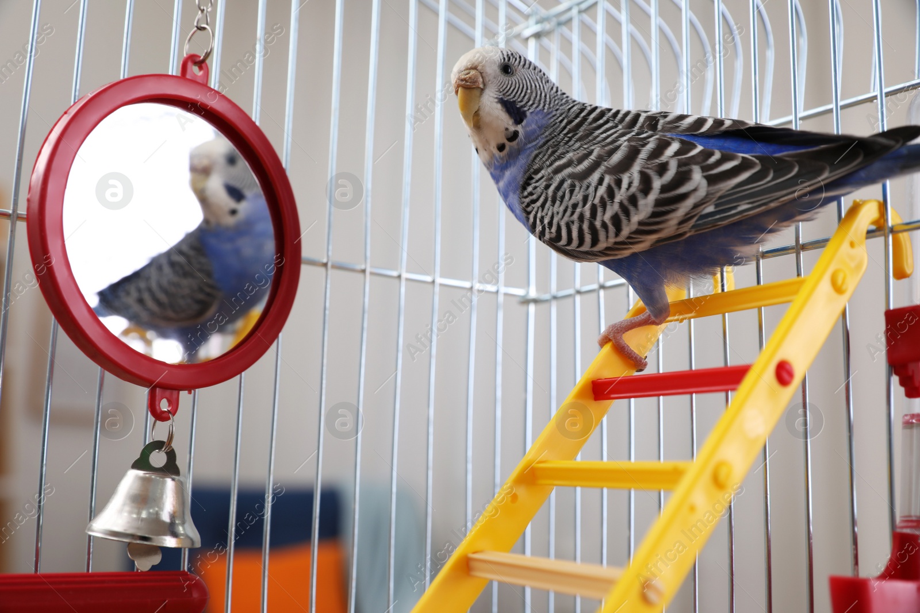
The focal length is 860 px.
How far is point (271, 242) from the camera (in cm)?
24.9
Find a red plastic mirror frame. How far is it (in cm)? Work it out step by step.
Position in the image: (59, 262)
Edges: (142, 74), (175, 413)
Span in pixels = sqrt((175 - 142)^2 + (413 - 74)^2) = 341 px
Actual span ≈ 8.6 cm
Distance from the camera = focal length * actual span / span in pixels = 860 * 8.6 / 341 = 21.7 cm
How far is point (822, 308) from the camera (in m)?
0.193
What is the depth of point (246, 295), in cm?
24.3
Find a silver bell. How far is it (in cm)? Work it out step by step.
Position in the image: (148, 509)
Edges: (138, 565), (165, 441)
Span in pixels = sqrt((165 - 138)^2 + (565 - 441)^2) = 127 px
Actual span ≈ 3.0 cm
Distance from the camera = focal length * actual span / span in pixels = 860 * 3.0 / 127 = 20.3 cm
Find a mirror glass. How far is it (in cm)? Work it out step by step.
Position in the image: (168, 234)
Edges: (126, 107), (211, 358)
Span in pixels = sqrt((211 - 126)^2 + (358 - 107)^2) = 265 px
Actual span ≈ 7.1 cm
Distance from the camera = focal length * actual span / span in pixels = 860 * 7.1 / 265 = 23.0 cm
